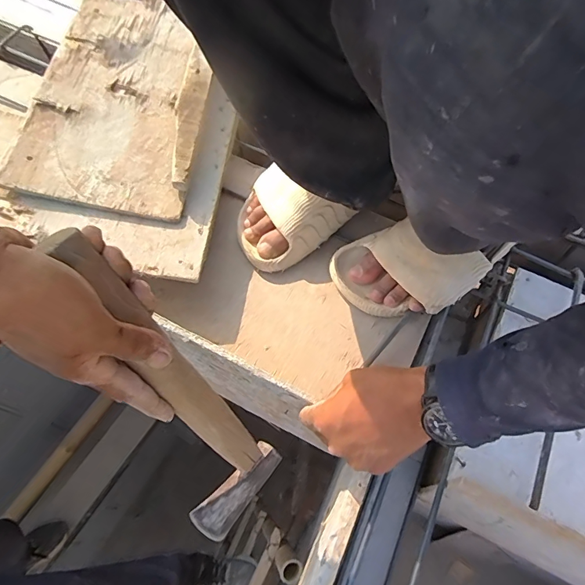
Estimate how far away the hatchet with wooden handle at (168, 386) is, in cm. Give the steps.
Opposite edges: (36, 247), (256, 494)
Physical size ≈ 27.2 cm
Size in pixels = sqrt((256 - 36)^2 + (494 - 247)^2) = 331 px
Focal length ≈ 420 px
Distance = focal length * physical size / size in pixels = 420 * 27.2 / 331 = 34.5 cm
